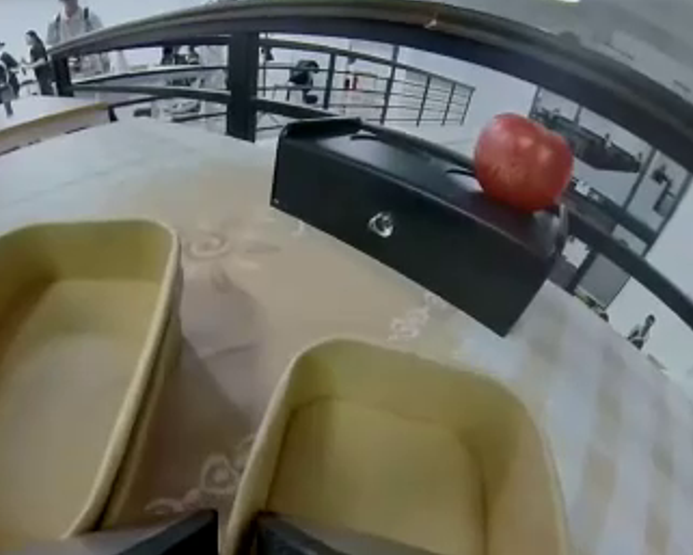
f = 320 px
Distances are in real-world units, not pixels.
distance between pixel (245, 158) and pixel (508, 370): 39.3 centimeters
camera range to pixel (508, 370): 22.2 centimeters
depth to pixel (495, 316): 24.6 centimeters
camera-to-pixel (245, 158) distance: 43.6 centimeters
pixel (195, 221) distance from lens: 26.9 centimeters
